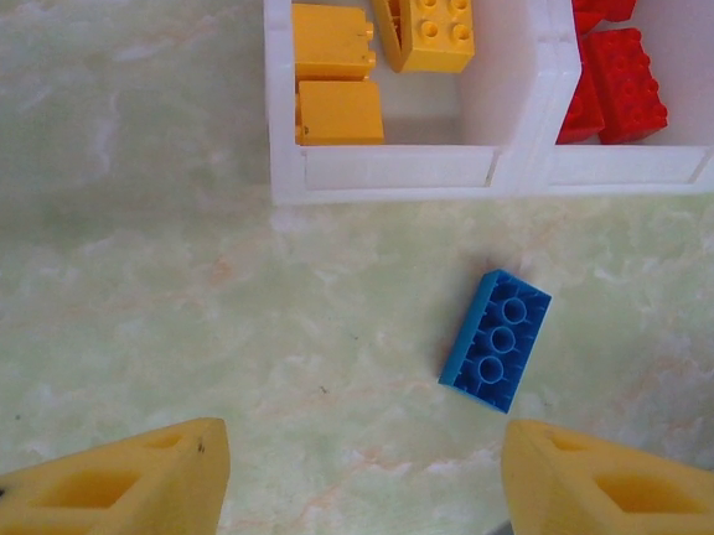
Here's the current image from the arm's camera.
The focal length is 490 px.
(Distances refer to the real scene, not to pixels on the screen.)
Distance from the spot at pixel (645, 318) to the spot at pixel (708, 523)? 26.0 cm
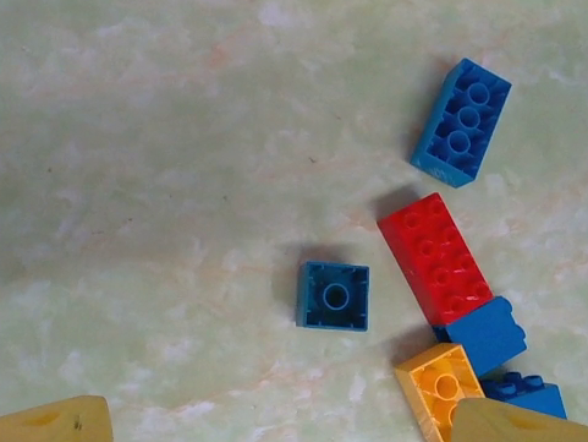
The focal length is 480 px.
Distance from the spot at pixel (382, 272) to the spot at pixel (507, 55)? 16.4 cm
